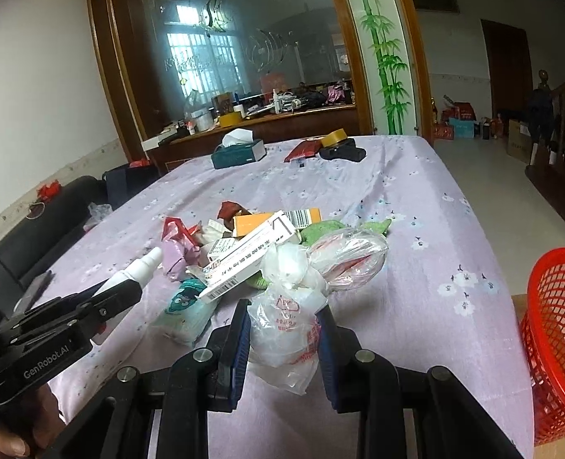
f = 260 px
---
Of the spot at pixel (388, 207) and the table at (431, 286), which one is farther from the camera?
spot at pixel (388, 207)
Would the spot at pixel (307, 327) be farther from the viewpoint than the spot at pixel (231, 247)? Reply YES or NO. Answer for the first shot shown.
NO
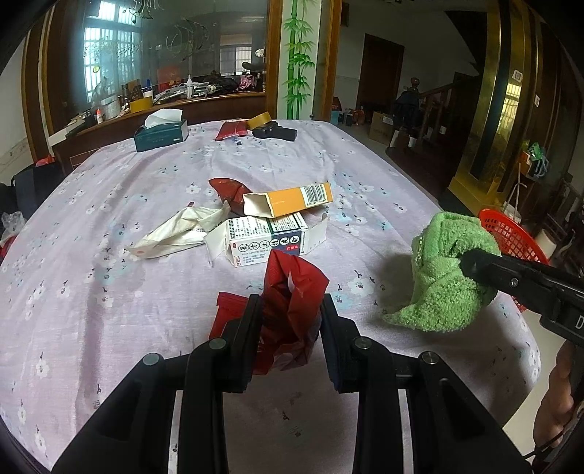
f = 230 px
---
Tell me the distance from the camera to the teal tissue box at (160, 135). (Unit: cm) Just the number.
47.0
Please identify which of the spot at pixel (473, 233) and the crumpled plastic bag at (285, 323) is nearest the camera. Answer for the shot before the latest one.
crumpled plastic bag at (285, 323)
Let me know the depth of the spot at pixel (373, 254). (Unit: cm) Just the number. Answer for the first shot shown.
12.0
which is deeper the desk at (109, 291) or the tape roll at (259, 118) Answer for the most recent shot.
tape roll
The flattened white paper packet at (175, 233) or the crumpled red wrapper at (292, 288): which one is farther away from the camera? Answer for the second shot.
flattened white paper packet
